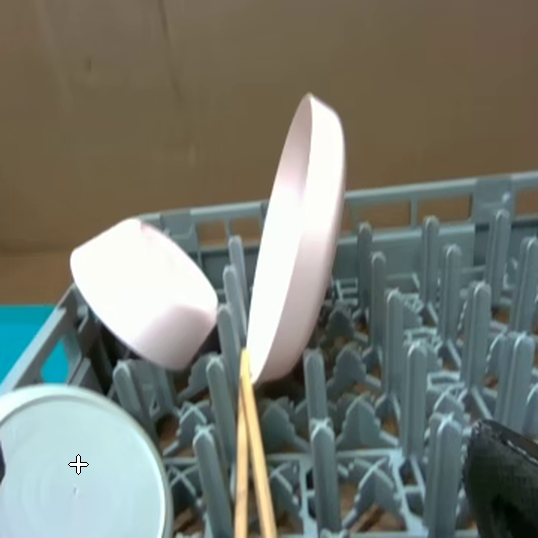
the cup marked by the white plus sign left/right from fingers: left: 6.4 centimetres
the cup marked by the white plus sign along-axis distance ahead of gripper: 7.7 centimetres
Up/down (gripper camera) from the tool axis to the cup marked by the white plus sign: down
